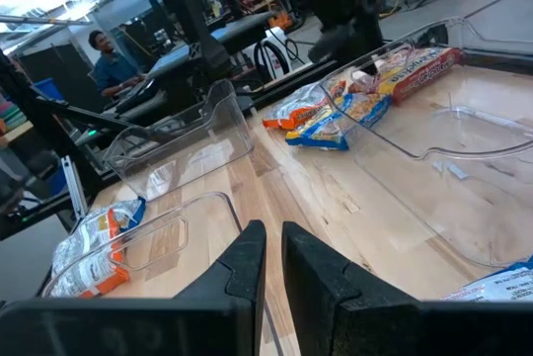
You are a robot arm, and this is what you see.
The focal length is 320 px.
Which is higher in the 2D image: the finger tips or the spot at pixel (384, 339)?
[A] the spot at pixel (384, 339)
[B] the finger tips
B

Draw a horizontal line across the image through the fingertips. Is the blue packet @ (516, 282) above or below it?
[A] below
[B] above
A

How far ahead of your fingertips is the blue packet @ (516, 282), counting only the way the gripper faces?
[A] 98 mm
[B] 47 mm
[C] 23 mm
C

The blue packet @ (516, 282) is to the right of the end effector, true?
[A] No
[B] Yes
B

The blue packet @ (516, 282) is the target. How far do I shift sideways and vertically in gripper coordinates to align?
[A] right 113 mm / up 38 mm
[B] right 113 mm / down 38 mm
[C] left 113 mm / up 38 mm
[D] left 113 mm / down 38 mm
B

